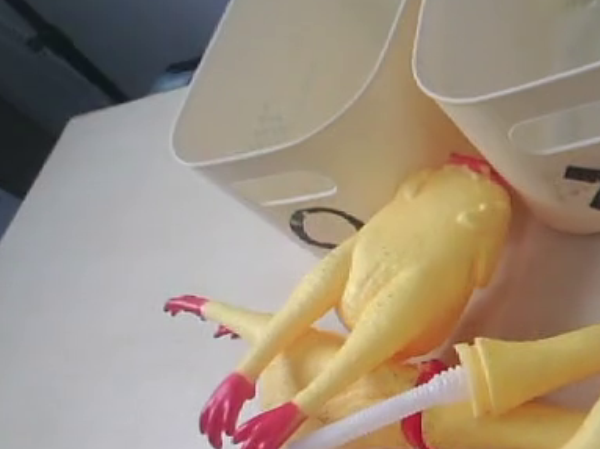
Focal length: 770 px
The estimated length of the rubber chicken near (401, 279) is 20.8 cm.
